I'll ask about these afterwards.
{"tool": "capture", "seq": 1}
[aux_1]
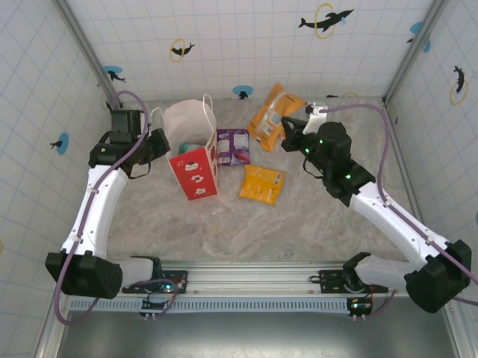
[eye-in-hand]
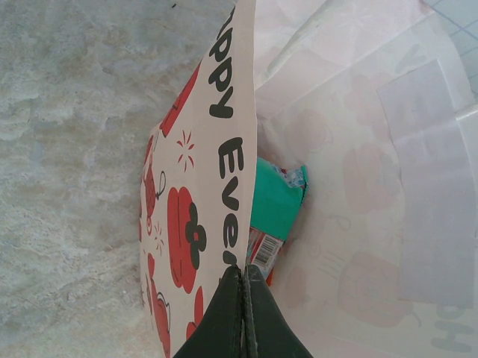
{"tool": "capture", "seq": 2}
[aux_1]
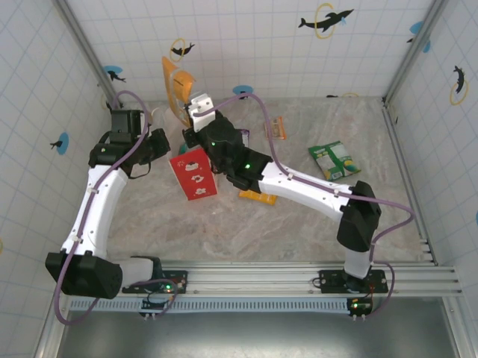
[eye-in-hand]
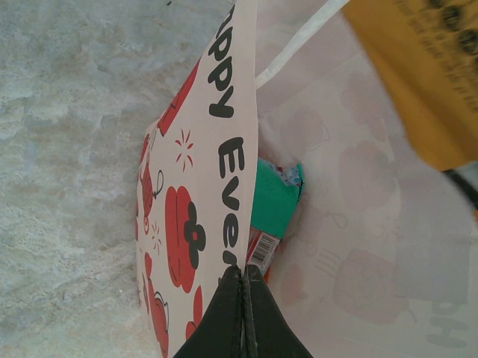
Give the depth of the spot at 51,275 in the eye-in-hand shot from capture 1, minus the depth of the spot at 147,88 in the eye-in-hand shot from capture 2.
-76 millimeters
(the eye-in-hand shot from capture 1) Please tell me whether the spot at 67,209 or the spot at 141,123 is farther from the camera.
the spot at 141,123
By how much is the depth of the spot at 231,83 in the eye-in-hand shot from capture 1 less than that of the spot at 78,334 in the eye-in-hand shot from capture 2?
176 millimeters
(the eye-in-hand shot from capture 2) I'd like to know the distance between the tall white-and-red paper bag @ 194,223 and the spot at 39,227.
235 millimeters
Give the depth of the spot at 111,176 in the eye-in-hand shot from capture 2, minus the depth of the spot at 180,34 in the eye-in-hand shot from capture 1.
-70 millimeters
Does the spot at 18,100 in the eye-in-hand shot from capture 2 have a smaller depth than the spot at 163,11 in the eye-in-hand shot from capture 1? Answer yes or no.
yes
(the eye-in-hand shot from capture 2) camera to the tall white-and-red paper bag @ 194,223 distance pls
131 millimeters
